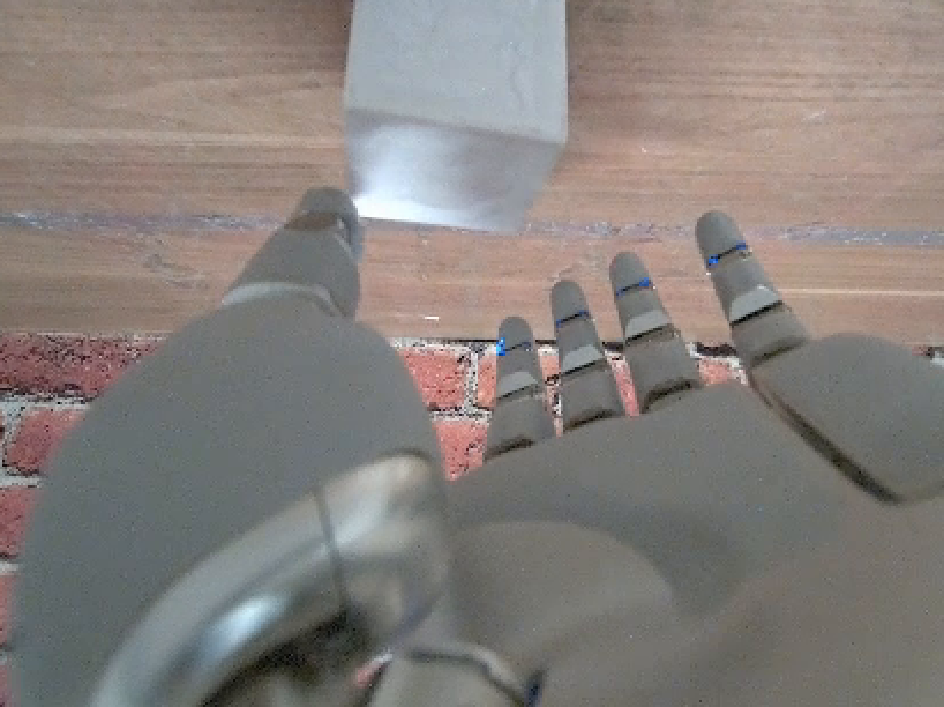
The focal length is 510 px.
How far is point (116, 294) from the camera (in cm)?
40.5
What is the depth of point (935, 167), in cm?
23.5
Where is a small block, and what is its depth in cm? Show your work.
Location: (460, 77)
Endpoints: (348, 65), (566, 86)
Span in pixels = √((566 − 348)² + (86 − 65)²) = 219 px
Physical span ≈ 5.2 cm
Distance from the camera = focal length × physical span / span in pixels = 510 × 5.2 / 219 = 12.1 cm
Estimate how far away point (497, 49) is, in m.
0.128
